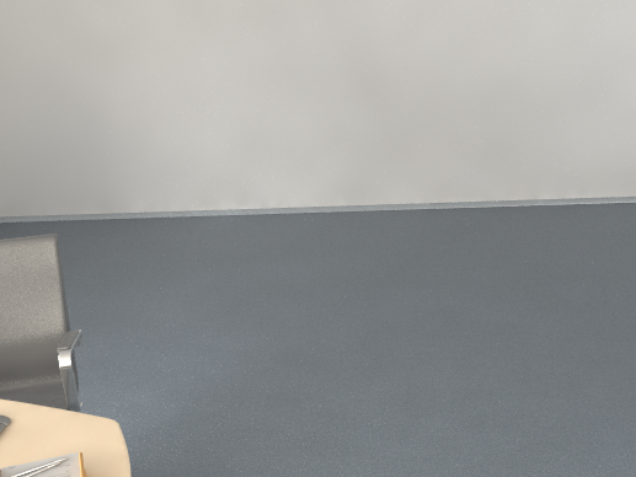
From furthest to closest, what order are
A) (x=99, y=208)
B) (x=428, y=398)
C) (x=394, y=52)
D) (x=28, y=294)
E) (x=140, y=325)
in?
(x=99, y=208) > (x=394, y=52) > (x=140, y=325) > (x=428, y=398) > (x=28, y=294)

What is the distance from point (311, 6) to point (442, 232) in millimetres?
1620

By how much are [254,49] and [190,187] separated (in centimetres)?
104

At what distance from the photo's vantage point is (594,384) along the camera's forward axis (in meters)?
4.83

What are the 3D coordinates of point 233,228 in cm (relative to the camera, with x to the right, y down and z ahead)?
(-54, -7, 709)

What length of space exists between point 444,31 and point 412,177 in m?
0.98

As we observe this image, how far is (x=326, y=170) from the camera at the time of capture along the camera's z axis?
282 inches

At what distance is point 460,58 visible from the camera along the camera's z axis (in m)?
6.77

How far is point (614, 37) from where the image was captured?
660 centimetres

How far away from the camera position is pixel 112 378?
5.30 m

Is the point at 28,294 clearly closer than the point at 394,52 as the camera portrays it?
Yes

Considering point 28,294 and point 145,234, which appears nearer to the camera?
point 28,294

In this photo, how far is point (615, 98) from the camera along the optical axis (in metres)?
6.74

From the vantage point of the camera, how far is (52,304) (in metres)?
4.13

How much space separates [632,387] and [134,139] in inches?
150

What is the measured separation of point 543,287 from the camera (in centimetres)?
584

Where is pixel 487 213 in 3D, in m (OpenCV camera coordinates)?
(1.09, -0.16, 6.97)

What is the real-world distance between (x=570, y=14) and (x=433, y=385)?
2.82 meters

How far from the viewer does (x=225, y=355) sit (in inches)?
213

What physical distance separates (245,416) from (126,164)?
2926 millimetres

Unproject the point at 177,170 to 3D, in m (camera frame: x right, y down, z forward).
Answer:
(-0.92, -0.45, 7.28)

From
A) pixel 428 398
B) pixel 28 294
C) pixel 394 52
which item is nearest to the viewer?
pixel 28 294

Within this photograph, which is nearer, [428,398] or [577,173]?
[428,398]
